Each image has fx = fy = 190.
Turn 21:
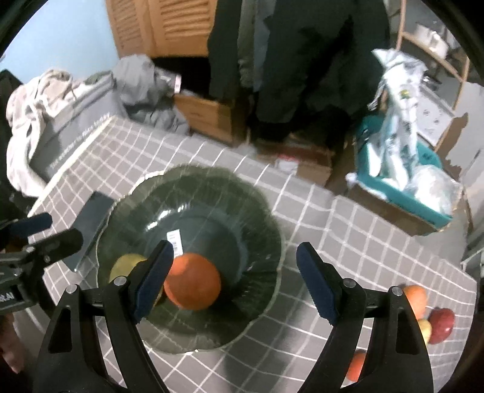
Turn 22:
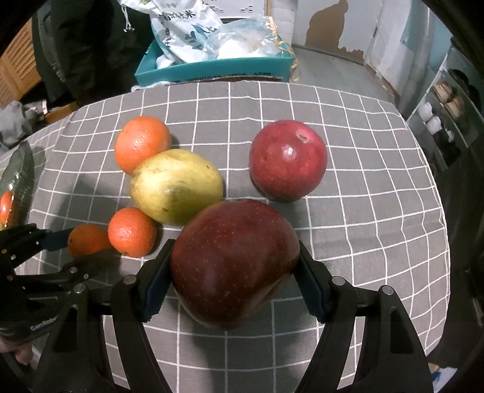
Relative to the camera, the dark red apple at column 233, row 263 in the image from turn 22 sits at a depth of 7 centimetres.
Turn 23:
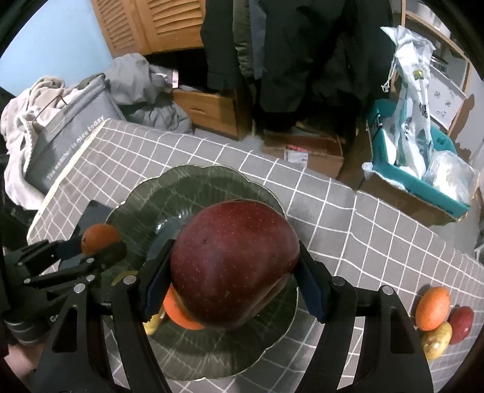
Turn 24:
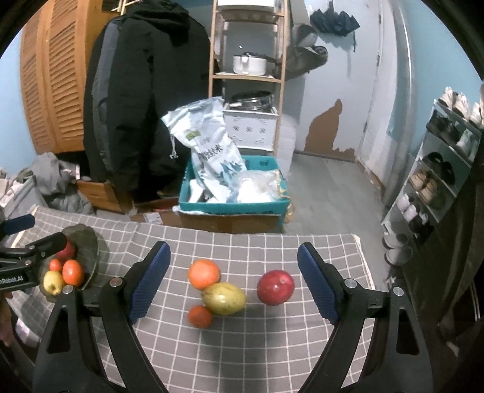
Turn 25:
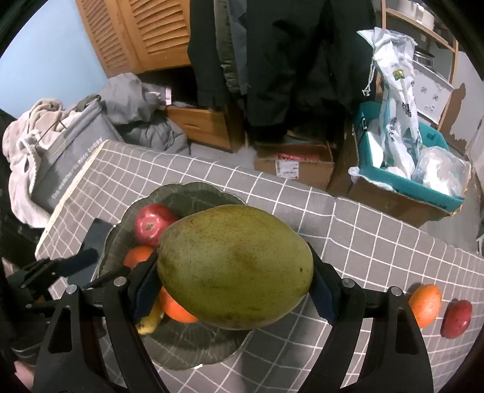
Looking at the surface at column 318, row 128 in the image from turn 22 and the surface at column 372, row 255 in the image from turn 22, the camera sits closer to the surface at column 372, row 255 in the image from turn 22.
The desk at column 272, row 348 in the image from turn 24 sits 25 centimetres from the camera.
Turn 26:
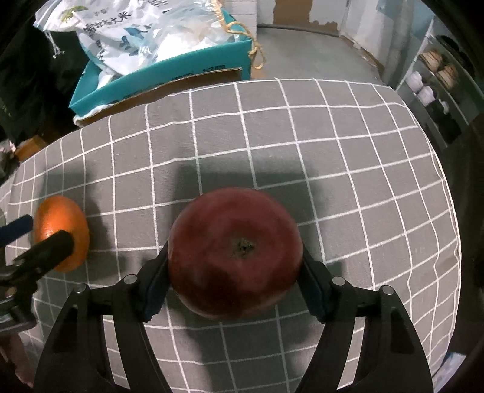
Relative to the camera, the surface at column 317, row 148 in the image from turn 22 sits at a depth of 14 centimetres.
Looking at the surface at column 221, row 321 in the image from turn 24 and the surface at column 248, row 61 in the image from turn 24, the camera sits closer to the surface at column 221, row 321 in the image from turn 24.
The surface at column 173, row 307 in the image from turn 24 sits 31 centimetres from the camera.
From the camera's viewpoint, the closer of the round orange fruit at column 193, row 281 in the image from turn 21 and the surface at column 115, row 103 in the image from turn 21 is the round orange fruit at column 193, row 281 in the image from turn 21.
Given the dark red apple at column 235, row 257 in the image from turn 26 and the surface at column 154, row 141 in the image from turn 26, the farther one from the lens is the surface at column 154, row 141 in the image from turn 26.
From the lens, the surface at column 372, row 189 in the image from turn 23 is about 33 centimetres away.
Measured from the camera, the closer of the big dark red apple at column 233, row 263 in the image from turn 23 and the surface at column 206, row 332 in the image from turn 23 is the big dark red apple at column 233, row 263 in the image from turn 23.
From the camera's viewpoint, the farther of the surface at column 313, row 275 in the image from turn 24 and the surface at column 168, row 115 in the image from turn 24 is the surface at column 168, row 115 in the image from turn 24.
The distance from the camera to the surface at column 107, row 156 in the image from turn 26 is 14 centimetres.
